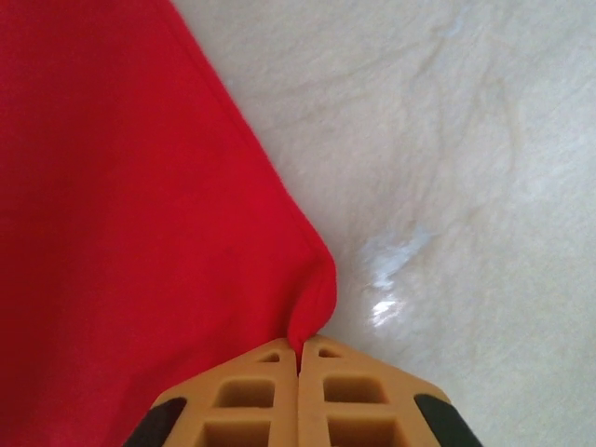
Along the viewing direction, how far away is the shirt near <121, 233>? Approximately 9.3 cm.
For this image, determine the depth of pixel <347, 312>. Approximately 9.6 cm.
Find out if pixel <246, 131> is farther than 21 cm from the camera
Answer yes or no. No.
